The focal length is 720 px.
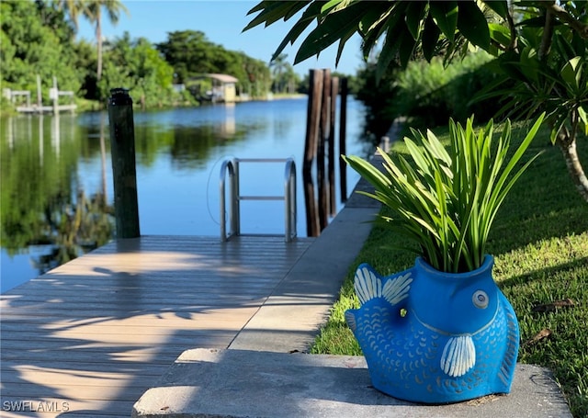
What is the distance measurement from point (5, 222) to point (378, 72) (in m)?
10.5

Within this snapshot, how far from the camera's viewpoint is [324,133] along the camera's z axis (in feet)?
61.3

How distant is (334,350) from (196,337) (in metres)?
1.00

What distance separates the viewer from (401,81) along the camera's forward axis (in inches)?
814

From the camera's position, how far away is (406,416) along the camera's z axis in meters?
2.17

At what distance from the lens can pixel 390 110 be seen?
23.0 metres

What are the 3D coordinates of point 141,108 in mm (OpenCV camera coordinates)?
(-12807, -8434, 60875)

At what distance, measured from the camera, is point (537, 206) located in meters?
5.84

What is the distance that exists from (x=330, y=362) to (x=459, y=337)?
2.04 feet

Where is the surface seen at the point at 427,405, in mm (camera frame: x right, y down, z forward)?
(415, 611, 2246)

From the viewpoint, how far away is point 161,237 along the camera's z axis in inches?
273

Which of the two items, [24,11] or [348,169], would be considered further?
[24,11]

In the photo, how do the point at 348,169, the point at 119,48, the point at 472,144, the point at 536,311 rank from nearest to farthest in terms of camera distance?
the point at 472,144 → the point at 536,311 → the point at 348,169 → the point at 119,48

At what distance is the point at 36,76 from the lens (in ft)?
146

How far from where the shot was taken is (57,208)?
42.3 ft

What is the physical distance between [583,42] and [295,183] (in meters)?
4.21

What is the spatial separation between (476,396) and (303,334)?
1.56 m

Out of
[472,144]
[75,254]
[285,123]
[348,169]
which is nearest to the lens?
[472,144]

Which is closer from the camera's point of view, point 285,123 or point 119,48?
point 285,123

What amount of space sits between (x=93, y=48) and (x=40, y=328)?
59.0 metres

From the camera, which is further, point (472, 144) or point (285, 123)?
point (285, 123)

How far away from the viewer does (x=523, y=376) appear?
2504 mm

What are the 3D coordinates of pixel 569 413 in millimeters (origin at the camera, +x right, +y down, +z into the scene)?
(831, 619, 2184)
